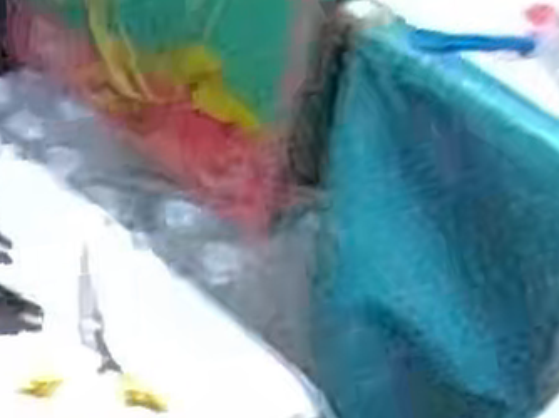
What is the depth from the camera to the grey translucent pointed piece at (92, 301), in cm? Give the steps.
Edge pixels: (82, 246), (116, 374)
True size across the line of sight ≈ 6.2 cm
Size in pixels = √((116 − 82)² + (374 − 246)²) = 132 px
Focal length ≈ 1330 px
Depth = focal length × true size ÷ size in pixels = 1330 × 6.2 ÷ 132 = 62.5 cm
